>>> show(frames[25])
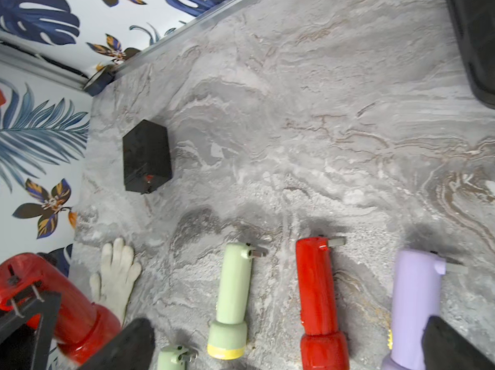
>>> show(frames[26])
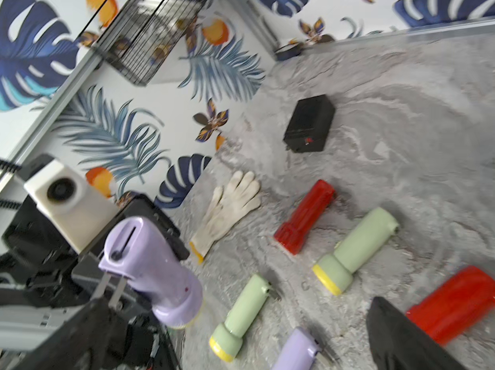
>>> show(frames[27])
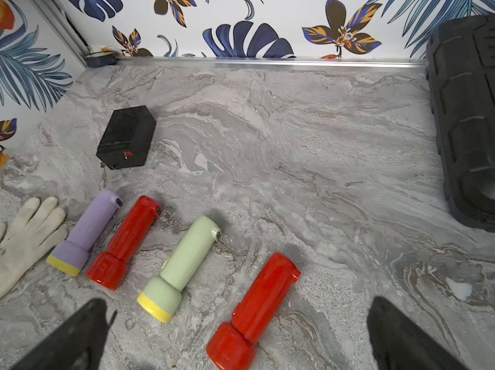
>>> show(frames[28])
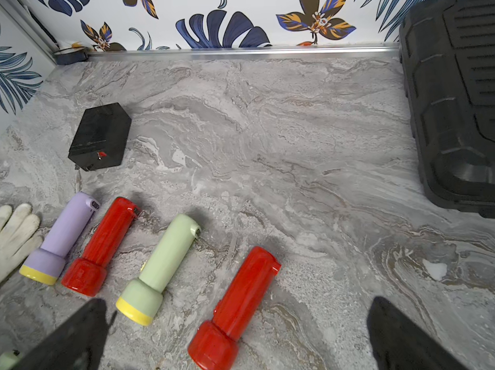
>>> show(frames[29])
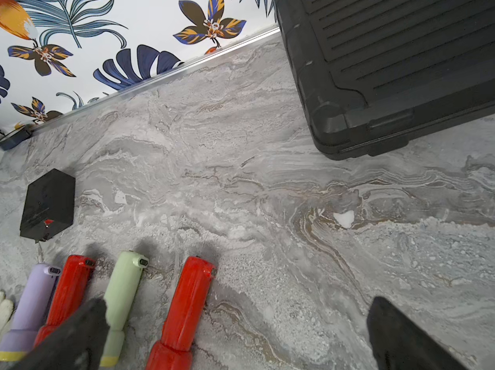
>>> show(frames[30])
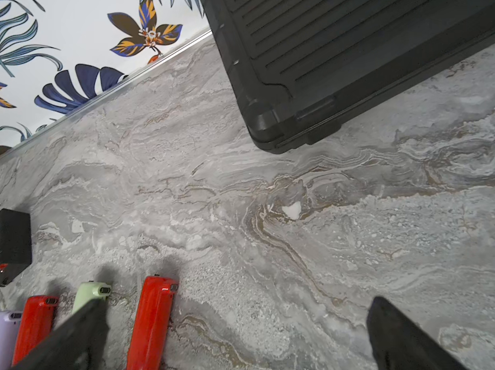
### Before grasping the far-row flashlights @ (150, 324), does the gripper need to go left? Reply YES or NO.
YES.

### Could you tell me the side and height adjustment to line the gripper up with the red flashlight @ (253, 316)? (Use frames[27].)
Slide 0.5 in to the right and 6.7 in down.

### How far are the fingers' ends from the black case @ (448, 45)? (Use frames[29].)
Around 11.3 in to the black case @ (448, 45).

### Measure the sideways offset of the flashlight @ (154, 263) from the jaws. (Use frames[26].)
Close to 2.3 in to the left.

